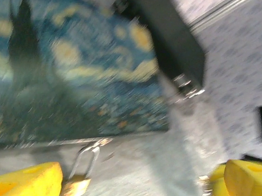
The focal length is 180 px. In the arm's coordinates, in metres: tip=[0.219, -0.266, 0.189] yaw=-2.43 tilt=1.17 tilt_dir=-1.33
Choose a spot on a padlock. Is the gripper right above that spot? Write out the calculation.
Padlock: at (77, 185)
Spot straight below the gripper: (61, 182)
Error right in the picture: about 0.049 m
Error up in the picture: about 0.005 m
Picture right, in the arm's axes = (cos(yaw), sin(yaw)) = (cos(-2.43), sin(-2.43)) = (-0.757, -0.653)
Picture up, in the arm's axes = (-sin(yaw), cos(yaw)) = (0.653, -0.757)
Move = error right * picture right + error up * picture up = 0.049 * (-0.757, -0.653) + 0.005 * (0.653, -0.757) = (-0.034, -0.036) m
Goal = tip + move = (0.219, -0.266) + (-0.034, -0.036) = (0.185, -0.302) m
Length of the move = sqrt((-0.034)^2 + (-0.036)^2) = 0.050 m
Lined up (within 0.02 m)? 0.050 >= 0.02, so no
